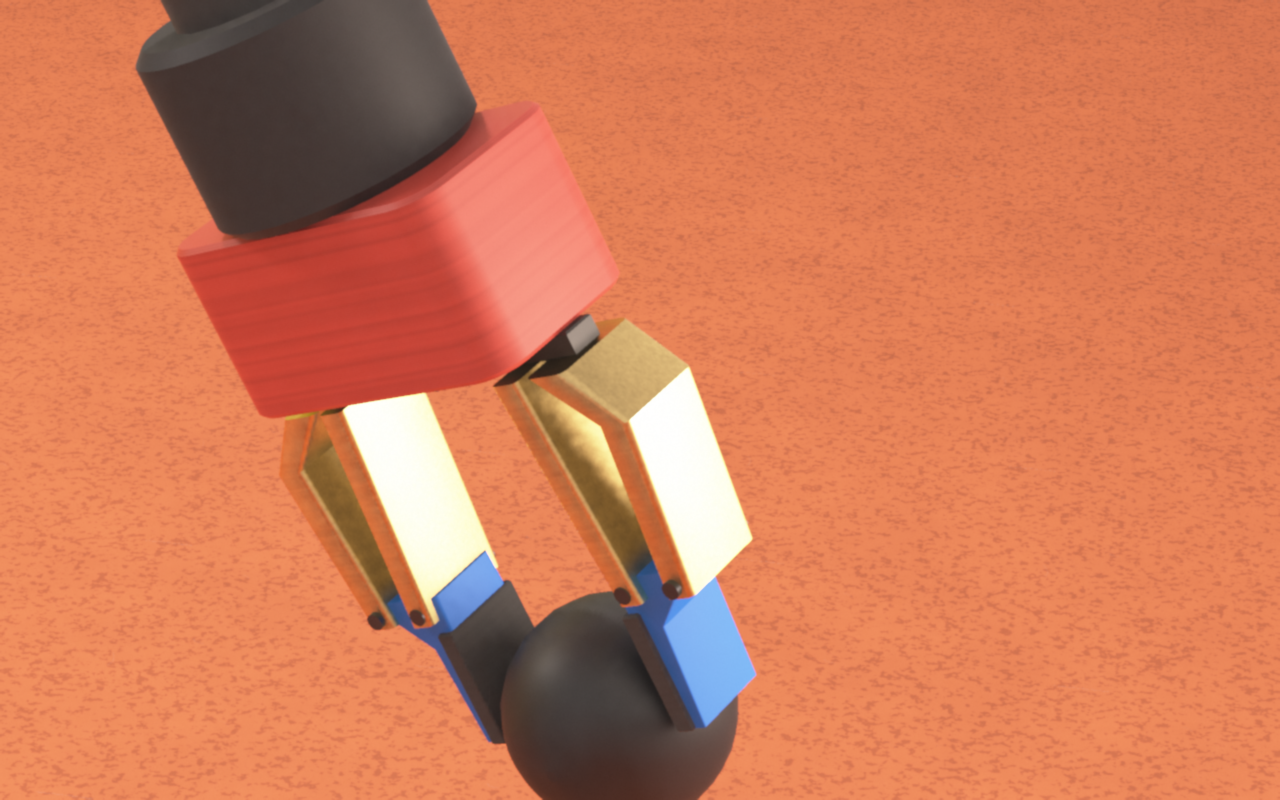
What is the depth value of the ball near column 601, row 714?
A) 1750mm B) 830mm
B
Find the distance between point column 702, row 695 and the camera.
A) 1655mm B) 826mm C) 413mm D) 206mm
B
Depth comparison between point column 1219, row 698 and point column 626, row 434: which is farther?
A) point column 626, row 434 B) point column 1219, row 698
B
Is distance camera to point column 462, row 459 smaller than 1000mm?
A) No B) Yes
A
